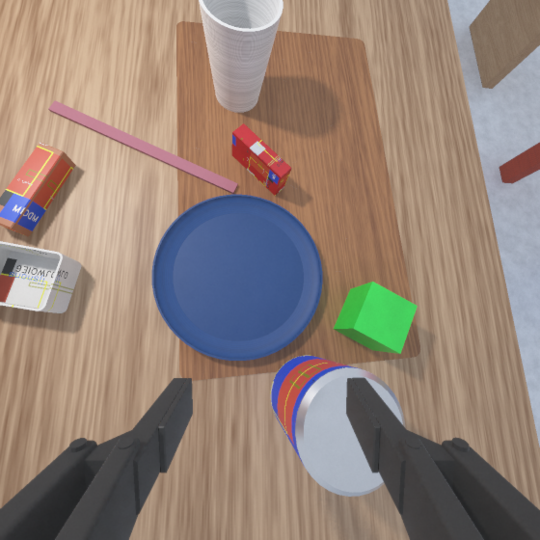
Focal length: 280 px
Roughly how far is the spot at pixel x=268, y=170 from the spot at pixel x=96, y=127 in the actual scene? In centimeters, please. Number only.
20
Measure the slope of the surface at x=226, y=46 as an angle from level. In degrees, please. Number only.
83
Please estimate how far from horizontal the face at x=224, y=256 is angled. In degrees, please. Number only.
0
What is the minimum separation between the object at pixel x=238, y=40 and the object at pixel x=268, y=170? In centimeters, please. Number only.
4
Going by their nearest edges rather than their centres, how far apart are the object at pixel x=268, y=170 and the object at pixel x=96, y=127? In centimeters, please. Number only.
2
